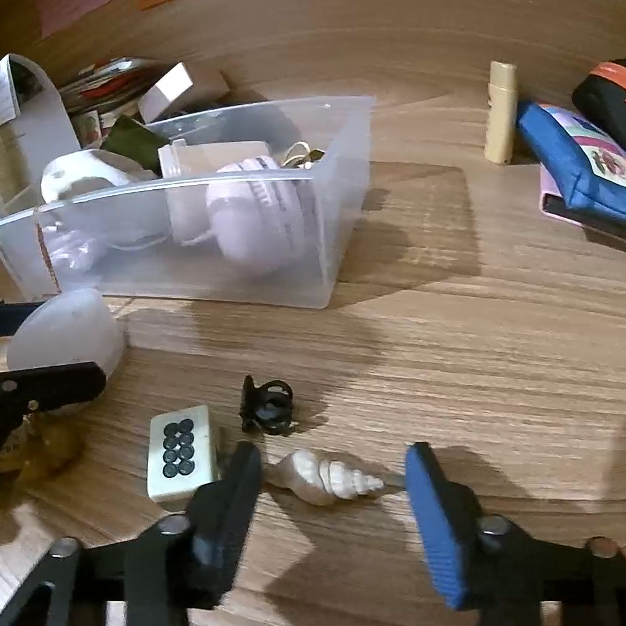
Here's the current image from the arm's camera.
Suppose the picture is mirrored left-to-right. Is the black clip at column 266, row 406 then to the left or right of the blue pouch at column 598, row 179?
a) left
b) right
b
From the middle of the image, which direction, left or right, should a sideways sweep go so that it meets the cream tube at column 502, row 88 on its way to the border?
a) left
b) right
b
If the black clip at column 266, row 406 and the cream tube at column 502, row 88 were slid sideways until both sat on one line of sight from the camera, which would be hidden behind the other, the cream tube at column 502, row 88 or the black clip at column 266, row 406?
a) the black clip
b) the cream tube
b
Suppose the image is cut in two down the middle and only the right piece is saved. Is the blue pouch at column 598, row 179 in the saved piece?
a) yes
b) no
a
Stretching a string straight from the camera to each, which of the cream tube at column 502, row 88 or the black clip at column 266, row 406 needs less string?
a) the cream tube
b) the black clip
b
In image terms, which way, left or right, should the gripper shift to go from the cream tube at column 502, row 88 over to the seashell at column 317, row 478?
a) right
b) left
b
